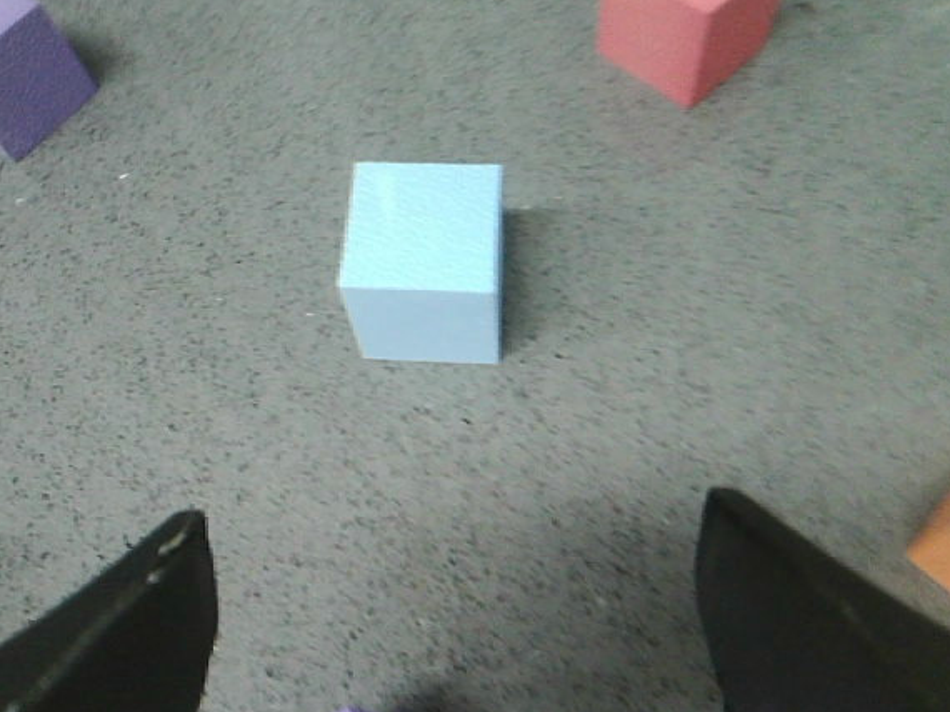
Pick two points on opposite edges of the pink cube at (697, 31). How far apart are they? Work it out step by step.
True span ≈ 8.4 cm
Endpoints: (599, 31), (769, 31)
Span in pixels = 769 − 599 = 170 px
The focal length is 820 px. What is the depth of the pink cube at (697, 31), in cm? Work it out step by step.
Depth = focal length × true span ÷ span in pixels = 820 × 8.4 ÷ 170 = 40.5 cm
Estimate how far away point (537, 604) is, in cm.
30.9
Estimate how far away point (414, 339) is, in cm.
34.1
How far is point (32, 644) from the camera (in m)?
0.08
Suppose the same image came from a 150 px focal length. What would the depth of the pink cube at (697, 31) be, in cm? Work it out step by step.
Depth = focal length × true span ÷ span in pixels = 150 × 8.4 ÷ 170 = 7.4 cm
